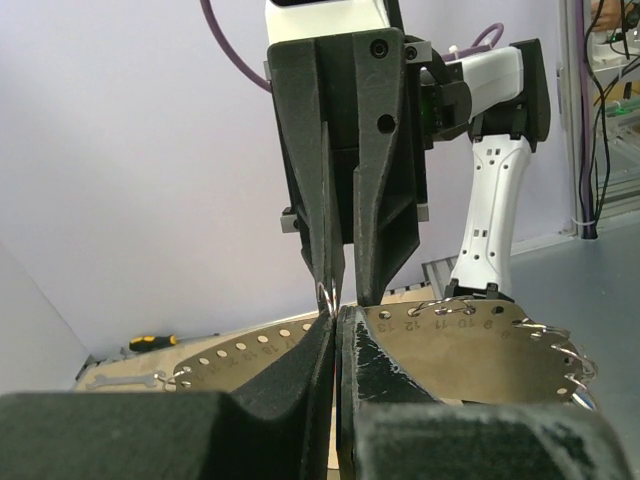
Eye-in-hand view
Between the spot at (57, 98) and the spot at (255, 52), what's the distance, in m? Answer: 0.325 meters
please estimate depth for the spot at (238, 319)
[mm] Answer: 904 millimeters
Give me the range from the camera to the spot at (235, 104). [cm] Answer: 69.8 centimeters
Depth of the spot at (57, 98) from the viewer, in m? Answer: 0.715 meters
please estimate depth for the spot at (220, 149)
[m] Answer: 0.735 meters
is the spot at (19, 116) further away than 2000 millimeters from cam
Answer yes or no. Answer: No
